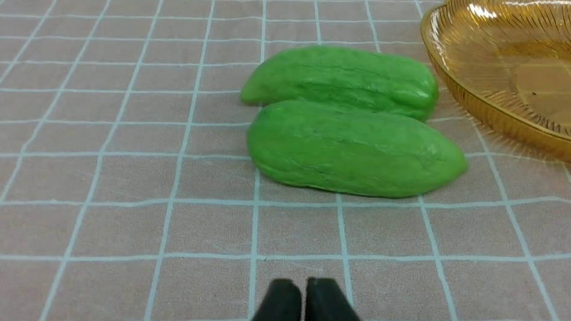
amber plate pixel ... 557,72
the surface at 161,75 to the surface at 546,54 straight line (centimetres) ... 30.3
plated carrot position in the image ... not in view
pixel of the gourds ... 341,81
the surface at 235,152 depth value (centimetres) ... 34.6
